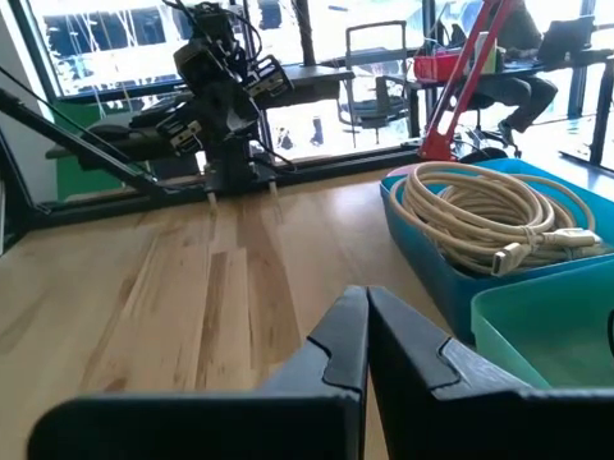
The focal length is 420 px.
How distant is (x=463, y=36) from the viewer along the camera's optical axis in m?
2.54

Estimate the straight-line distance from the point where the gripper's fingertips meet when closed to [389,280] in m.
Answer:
0.33

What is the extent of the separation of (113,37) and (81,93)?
1.730 ft

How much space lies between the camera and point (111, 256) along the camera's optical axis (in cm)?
58.4

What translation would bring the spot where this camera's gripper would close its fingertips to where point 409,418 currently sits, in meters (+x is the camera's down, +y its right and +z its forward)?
(0.012, 0.000, -0.040)

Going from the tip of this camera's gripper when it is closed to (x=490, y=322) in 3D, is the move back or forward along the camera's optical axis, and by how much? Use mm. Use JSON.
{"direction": "forward", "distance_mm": 165}

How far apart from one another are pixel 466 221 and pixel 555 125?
4156 mm

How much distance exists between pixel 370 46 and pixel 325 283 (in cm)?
310.8

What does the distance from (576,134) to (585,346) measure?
13.172ft

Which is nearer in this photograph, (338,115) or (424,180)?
(424,180)

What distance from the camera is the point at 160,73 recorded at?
3.43 metres

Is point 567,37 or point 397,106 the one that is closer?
point 567,37

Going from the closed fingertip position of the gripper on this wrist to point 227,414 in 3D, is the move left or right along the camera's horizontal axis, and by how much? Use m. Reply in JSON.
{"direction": "left", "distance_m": 0.024}

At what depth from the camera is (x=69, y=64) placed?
132.24 inches

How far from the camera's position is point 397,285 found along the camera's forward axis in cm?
41.8

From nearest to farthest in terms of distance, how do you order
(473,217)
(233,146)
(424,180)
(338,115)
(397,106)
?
(473,217), (424,180), (233,146), (397,106), (338,115)

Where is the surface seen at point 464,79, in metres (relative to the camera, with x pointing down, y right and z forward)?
(-0.214, 0.225, 0.576)

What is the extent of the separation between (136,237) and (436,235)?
472 millimetres

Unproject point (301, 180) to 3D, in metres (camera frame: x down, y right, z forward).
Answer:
(-0.090, -0.009, 0.760)

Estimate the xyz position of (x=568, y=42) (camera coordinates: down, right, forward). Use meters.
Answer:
(-1.123, 1.567, 2.373)

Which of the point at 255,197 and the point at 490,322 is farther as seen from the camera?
the point at 255,197

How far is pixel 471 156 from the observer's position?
0.65 meters

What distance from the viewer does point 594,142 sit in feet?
9.68

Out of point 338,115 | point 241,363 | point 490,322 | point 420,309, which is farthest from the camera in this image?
point 338,115

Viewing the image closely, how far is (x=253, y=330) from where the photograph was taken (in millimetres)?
387

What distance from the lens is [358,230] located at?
546mm

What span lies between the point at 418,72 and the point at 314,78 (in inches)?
63.49
